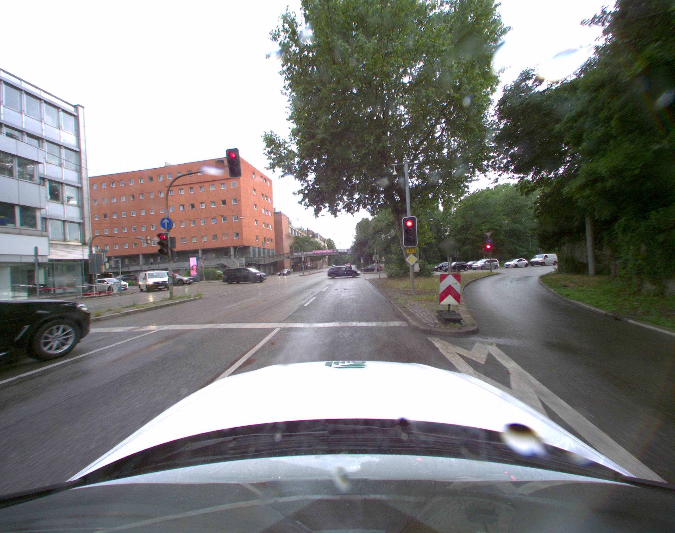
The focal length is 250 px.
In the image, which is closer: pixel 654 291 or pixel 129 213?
pixel 654 291

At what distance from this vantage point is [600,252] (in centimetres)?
1841

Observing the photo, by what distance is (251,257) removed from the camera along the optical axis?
58098mm

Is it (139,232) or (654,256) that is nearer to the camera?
(654,256)

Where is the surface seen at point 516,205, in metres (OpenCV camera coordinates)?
(39.41, -13.38, 57.31)

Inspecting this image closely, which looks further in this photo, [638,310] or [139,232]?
[139,232]

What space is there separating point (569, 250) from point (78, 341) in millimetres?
27719

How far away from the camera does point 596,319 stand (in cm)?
719

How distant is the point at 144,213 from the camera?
6240 centimetres

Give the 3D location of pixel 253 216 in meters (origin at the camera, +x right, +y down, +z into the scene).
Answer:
(-22.22, -12.14, 63.51)

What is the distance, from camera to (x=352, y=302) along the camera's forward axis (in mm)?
10359

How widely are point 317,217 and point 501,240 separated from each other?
56883 mm

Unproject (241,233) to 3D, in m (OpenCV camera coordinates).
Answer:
(-23.29, -7.13, 58.07)

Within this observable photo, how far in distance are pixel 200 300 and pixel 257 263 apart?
4665 centimetres

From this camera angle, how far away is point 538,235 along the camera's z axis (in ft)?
74.2

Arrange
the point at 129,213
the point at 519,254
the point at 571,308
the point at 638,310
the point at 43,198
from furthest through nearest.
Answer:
the point at 129,213 > the point at 519,254 > the point at 43,198 > the point at 571,308 > the point at 638,310

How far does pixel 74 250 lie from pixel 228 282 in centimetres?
1373

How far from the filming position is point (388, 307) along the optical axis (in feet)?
29.4

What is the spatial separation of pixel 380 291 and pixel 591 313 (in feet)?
27.2

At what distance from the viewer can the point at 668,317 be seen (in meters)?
6.59

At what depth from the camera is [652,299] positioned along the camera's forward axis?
323 inches

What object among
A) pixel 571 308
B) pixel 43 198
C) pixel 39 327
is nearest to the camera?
pixel 39 327

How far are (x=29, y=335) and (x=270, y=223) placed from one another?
71.9 meters
